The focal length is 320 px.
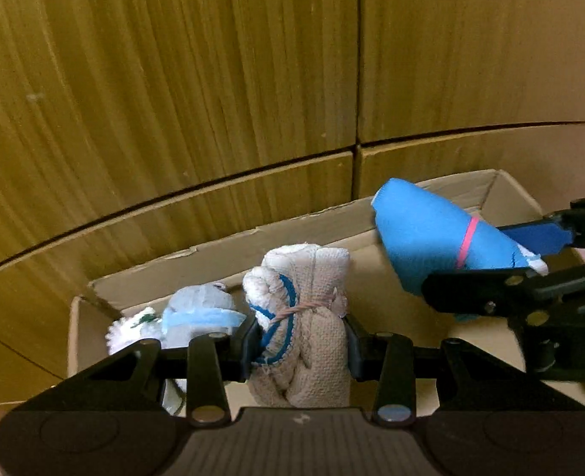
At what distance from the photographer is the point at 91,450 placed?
0.131ft

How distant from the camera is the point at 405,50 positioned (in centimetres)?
15.5

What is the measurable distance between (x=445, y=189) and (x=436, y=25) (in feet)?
0.450

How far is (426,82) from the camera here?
0.172 meters

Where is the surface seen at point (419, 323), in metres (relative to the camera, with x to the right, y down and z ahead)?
(0.091, 0.061, 0.207)

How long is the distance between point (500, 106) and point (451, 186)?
8.2cm

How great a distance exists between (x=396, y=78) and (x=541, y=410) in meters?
0.185

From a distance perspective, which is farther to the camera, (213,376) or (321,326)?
(321,326)

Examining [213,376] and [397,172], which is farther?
[397,172]

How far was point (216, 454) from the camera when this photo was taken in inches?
1.81

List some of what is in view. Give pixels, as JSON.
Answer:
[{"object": "open cardboard box", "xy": [227, 252]}]

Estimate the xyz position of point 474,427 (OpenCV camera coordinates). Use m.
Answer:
(0.036, 0.038, 0.047)

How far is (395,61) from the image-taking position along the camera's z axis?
16.0 cm

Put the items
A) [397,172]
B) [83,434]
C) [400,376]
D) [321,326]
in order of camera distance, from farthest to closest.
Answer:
1. [397,172]
2. [321,326]
3. [400,376]
4. [83,434]

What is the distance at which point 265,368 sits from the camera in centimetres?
12.4

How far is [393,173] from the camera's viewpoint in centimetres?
21.8

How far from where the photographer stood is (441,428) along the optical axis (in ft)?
0.160
